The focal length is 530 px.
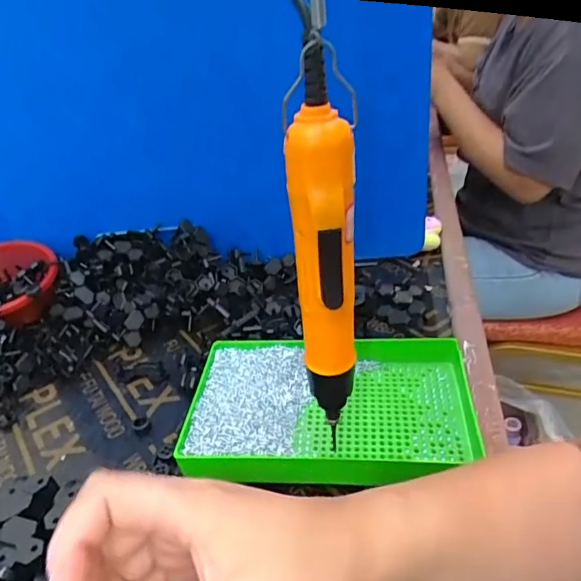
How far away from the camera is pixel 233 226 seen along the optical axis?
0.662m

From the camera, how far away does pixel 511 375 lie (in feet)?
3.496

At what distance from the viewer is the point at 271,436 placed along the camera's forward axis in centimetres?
45.2

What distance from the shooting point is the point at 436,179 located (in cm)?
90.9

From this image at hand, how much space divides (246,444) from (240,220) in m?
0.299

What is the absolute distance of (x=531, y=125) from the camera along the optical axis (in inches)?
32.41

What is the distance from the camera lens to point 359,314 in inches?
24.19

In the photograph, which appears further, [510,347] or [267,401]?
[510,347]

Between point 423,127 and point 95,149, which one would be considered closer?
point 423,127

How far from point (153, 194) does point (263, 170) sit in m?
0.185

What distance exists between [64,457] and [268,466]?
208 mm

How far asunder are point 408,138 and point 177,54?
262 millimetres

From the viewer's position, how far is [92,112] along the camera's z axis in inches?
23.44

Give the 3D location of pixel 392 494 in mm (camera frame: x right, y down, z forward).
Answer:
(52, 103, 267)

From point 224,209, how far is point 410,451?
35.4 centimetres

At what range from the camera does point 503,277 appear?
1012 mm

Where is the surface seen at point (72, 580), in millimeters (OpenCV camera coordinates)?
(-79, 105, 190)

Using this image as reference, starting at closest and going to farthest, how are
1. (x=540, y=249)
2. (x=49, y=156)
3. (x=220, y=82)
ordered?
(x=220, y=82)
(x=49, y=156)
(x=540, y=249)

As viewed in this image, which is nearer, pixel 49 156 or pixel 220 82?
pixel 220 82

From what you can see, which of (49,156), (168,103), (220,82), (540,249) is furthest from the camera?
(540,249)

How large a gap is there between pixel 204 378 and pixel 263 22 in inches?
12.45

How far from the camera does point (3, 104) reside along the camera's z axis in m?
0.604

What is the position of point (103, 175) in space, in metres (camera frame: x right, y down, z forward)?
(-0.234, -0.144, 0.657)
